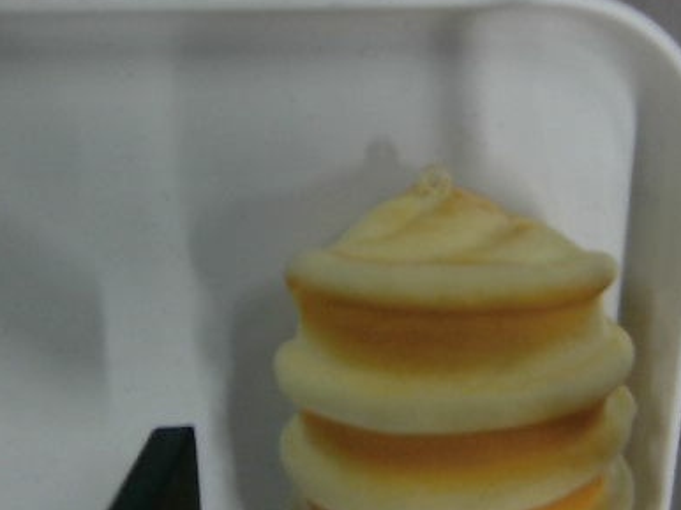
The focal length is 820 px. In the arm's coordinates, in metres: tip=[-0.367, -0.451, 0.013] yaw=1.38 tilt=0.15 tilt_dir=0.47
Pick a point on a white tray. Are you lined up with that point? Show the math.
White tray: at (69, 184)
Spot straight below the gripper: (441, 440)
Error right in the image ≈ -0.068 m
Error up in the image ≈ 0.052 m
Image right, in the arm's axes = (cos(yaw), sin(yaw)) = (cos(1.38), sin(1.38)) = (0.190, 0.982)
Image up, in the arm's axes = (-sin(yaw), cos(yaw)) = (-0.982, 0.190)
Move = error right × image right + error up × image up = -0.068 × (0.190, 0.982) + 0.052 × (-0.982, 0.190) = (-0.064, -0.057) m
New position = tip + move = (-0.367, -0.451) + (-0.064, -0.057) = (-0.431, -0.508) m
Distance to move = √((-0.064)² + (-0.057)²) = 0.086 m
Lined up (within 0.02 m)? 0.086 ≥ 0.02, so no
